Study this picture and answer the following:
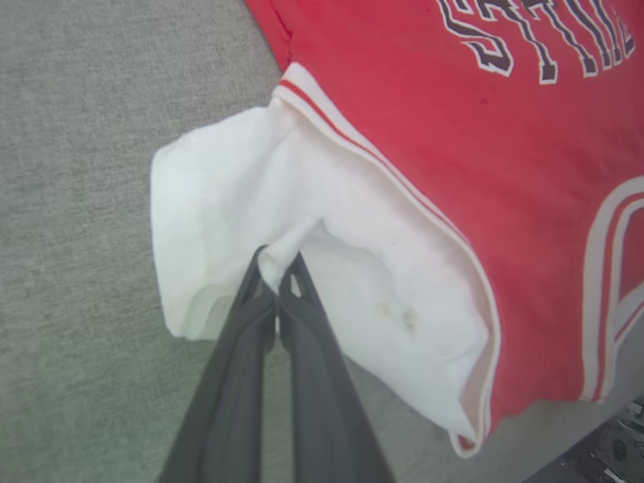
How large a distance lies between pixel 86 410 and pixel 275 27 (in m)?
0.16

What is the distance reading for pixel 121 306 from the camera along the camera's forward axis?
10.3 centimetres

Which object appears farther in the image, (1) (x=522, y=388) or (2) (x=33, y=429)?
(1) (x=522, y=388)

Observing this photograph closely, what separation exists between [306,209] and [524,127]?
123mm

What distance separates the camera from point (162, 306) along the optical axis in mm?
107

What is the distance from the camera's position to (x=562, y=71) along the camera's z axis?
0.605 feet

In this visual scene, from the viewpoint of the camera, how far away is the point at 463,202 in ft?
0.49

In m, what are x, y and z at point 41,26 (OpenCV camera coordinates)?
(-0.107, -0.082, 0.108)

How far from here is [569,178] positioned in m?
0.17

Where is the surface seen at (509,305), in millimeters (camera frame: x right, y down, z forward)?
(80, 28, 149)

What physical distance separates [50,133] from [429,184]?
147 mm

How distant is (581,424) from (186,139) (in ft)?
0.75

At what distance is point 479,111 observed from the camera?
0.16 m

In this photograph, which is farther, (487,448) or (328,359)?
(487,448)

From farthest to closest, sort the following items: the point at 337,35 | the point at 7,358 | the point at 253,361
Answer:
the point at 337,35 > the point at 7,358 > the point at 253,361

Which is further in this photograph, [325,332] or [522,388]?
[522,388]

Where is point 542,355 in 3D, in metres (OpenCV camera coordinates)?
(0.099, 0.051, 0.155)

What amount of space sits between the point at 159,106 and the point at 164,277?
0.06m

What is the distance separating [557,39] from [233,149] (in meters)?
0.20

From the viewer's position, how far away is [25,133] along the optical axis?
10.0 cm

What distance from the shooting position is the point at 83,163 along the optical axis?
4.13 inches

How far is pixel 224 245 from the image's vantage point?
0.357 ft

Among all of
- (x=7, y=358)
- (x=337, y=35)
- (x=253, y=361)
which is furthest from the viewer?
(x=337, y=35)
